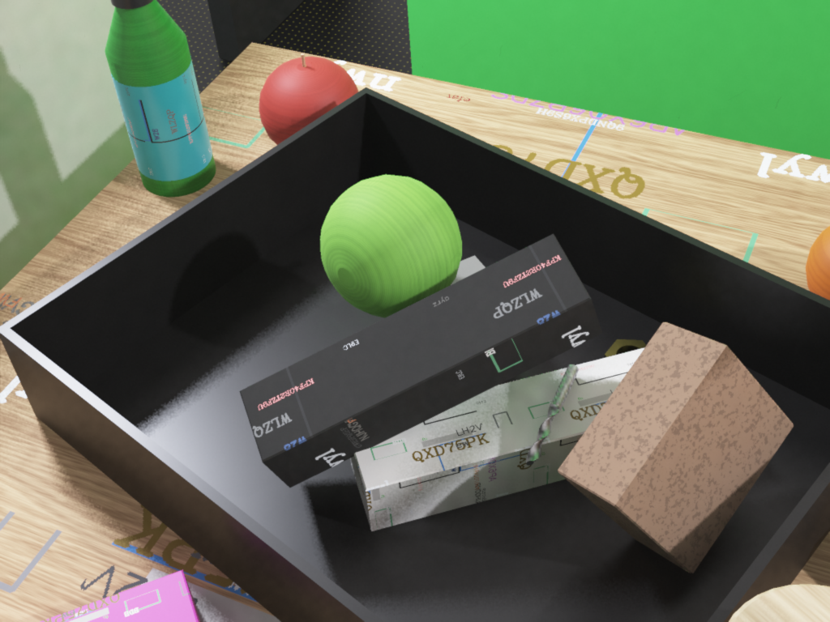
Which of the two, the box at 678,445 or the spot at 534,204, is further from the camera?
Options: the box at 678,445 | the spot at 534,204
the spot at 534,204
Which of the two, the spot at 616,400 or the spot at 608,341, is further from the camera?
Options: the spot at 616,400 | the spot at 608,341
the spot at 608,341
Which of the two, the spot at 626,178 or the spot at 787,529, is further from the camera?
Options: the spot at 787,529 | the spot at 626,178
the spot at 626,178
